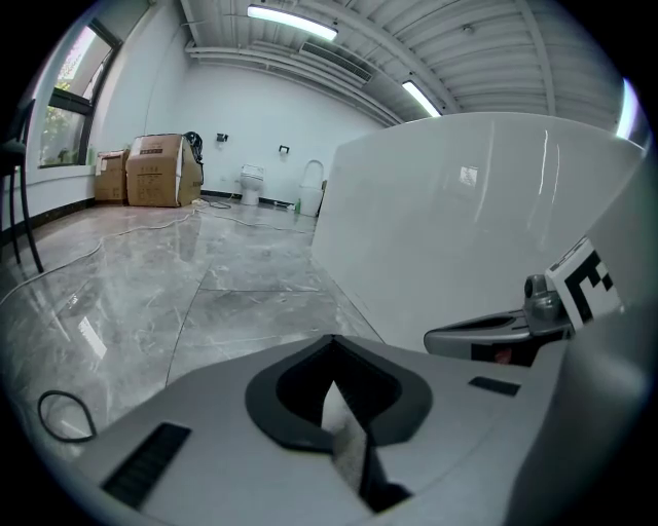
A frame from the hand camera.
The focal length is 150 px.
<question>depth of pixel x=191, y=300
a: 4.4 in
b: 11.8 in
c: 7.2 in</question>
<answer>b</answer>
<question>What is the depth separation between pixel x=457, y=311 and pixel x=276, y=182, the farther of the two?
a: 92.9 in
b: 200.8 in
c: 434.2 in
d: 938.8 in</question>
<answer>a</answer>
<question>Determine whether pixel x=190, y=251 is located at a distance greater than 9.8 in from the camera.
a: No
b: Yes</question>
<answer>b</answer>
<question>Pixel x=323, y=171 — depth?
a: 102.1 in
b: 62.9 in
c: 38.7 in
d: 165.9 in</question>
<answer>a</answer>
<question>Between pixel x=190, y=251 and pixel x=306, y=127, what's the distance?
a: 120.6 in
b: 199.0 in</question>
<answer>a</answer>
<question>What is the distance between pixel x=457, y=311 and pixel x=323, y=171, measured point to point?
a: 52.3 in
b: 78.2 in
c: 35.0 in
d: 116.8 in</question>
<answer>d</answer>
